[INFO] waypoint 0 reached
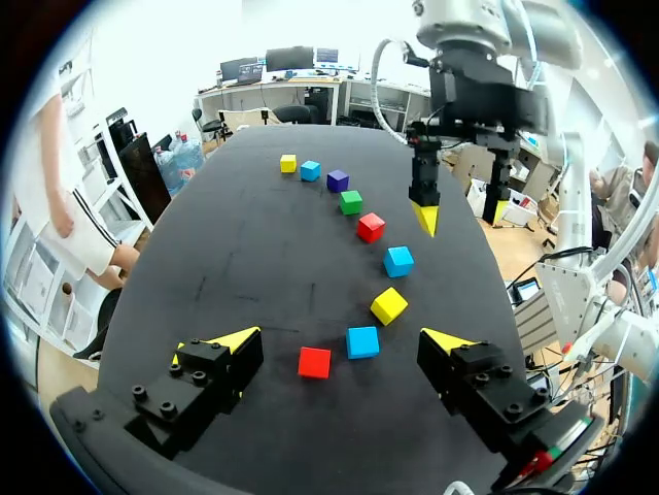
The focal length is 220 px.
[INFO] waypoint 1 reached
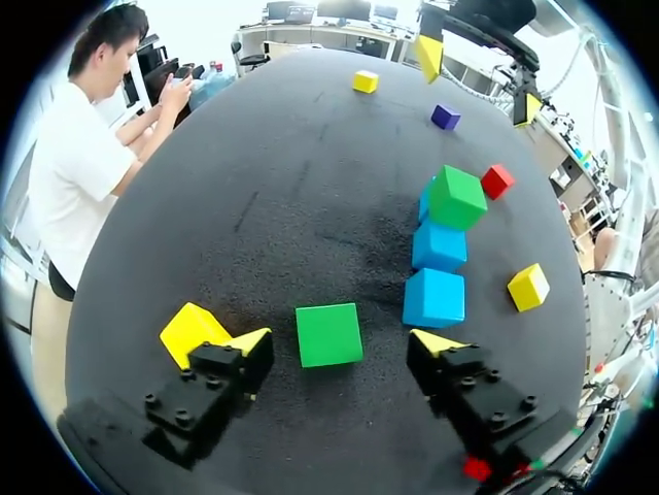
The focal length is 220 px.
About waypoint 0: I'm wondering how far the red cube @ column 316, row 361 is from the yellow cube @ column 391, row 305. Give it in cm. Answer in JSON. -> {"estimate_cm": 10.6}
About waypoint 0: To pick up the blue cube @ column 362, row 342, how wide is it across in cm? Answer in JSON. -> {"estimate_cm": 3.5}
